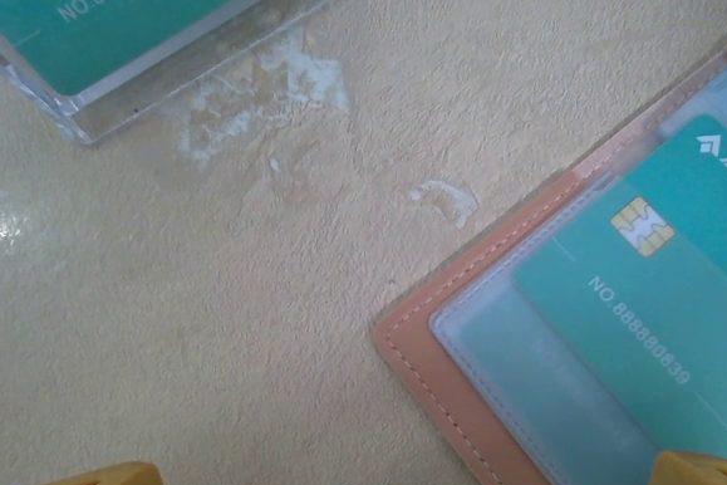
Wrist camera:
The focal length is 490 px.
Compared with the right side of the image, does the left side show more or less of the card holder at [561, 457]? Less.
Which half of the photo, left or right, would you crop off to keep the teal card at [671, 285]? Left.
